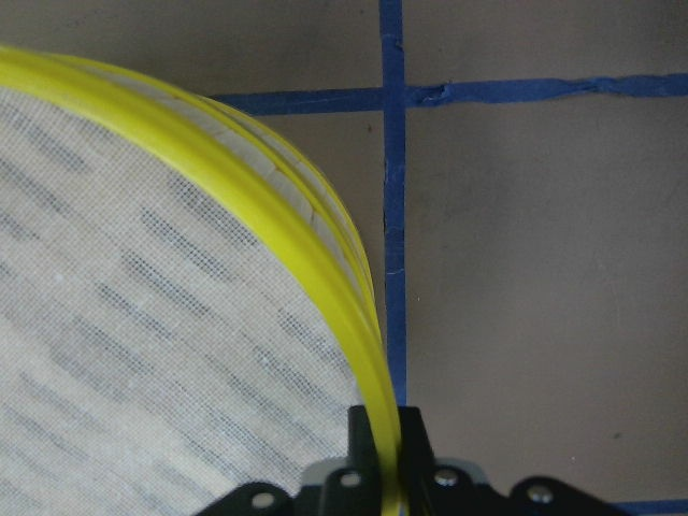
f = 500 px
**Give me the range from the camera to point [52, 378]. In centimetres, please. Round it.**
16 centimetres

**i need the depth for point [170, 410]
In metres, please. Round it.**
0.16 metres

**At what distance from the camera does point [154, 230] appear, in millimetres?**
143 millimetres

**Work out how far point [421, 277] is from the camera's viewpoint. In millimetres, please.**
252 millimetres

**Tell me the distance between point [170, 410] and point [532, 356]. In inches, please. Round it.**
7 inches

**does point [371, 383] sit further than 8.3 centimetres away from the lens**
Yes

